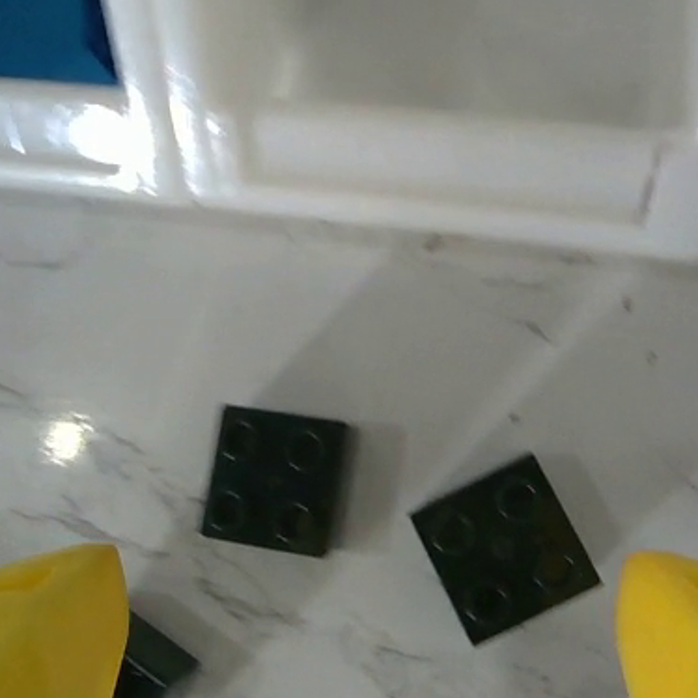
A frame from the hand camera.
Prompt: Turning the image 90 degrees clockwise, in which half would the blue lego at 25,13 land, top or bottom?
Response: top

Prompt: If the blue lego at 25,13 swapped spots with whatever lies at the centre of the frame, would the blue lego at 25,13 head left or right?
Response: right

